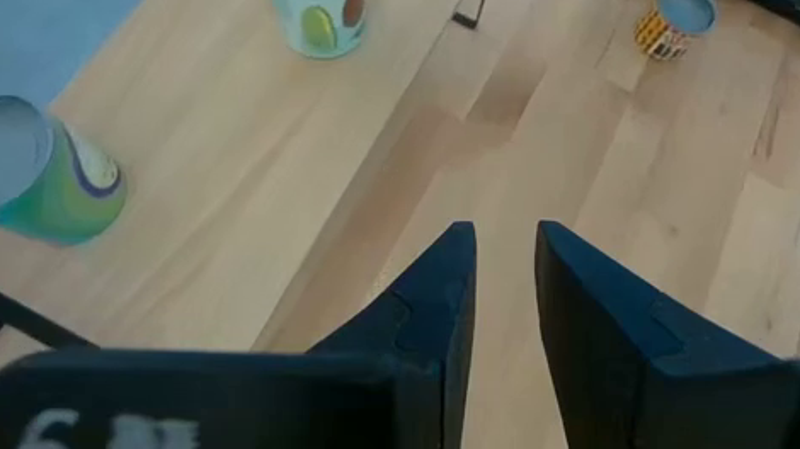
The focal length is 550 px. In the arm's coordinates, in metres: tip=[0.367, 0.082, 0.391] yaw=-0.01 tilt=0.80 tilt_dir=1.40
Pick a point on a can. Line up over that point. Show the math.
Can: pixel (5, 169)
Going straight down, the gripper lands at: (385, 369)
Offset right in the image: about -0.198 m
Offset up in the image: about 0.072 m
Image right, in the arm's axes = (cos(yaw), sin(yaw)) = (cos(-0.01), sin(-0.01)) = (1.000, -0.010)
Image up, in the arm's axes = (-sin(yaw), cos(yaw)) = (0.010, 1.000)
Move = offset right * image right + offset up * image up = -0.198 * (1.000, -0.010) + 0.072 * (0.010, 1.000) = (-0.197, 0.074) m
Goal = tip + move = (0.367, 0.082) + (-0.197, 0.074) = (0.170, 0.156) m
Length of the move = sqrt((-0.197)^2 + 0.074^2) = 0.210 m
Lined up before the move (within 0.02 m)? 0.210 >= 0.02, so no
